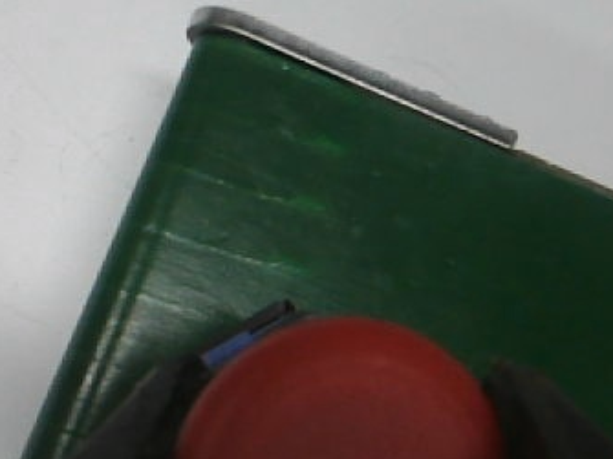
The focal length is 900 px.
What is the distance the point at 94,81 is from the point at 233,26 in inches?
2.97

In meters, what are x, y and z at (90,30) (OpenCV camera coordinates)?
(-0.064, -0.059, 0.271)

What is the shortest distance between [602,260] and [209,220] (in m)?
0.097

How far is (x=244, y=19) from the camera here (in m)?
0.209

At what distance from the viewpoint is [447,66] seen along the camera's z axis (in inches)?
11.65

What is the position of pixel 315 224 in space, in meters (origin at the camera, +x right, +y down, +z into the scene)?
(0.002, -0.001, 0.204)

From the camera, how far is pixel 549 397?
0.098 meters

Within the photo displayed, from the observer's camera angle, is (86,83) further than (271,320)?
Yes

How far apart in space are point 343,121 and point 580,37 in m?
0.139

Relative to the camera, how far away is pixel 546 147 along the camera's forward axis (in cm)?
30.0

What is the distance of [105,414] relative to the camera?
0.614ft

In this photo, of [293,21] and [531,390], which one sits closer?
[531,390]

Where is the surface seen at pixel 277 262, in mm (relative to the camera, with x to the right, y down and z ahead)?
(-6, 7, 201)

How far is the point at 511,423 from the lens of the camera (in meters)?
0.097

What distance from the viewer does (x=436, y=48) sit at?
0.296 m

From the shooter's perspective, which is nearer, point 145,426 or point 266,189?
point 145,426

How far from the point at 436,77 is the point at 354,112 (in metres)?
0.092

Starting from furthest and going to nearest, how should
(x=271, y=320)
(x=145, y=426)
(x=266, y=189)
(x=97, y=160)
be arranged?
(x=97, y=160) > (x=266, y=189) > (x=271, y=320) > (x=145, y=426)

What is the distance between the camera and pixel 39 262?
0.842 feet

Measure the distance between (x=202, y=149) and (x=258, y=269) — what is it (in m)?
0.030

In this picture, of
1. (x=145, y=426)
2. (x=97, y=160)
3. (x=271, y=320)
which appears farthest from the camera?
(x=97, y=160)

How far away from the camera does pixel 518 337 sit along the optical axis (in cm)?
21.1

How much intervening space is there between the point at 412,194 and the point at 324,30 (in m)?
0.097
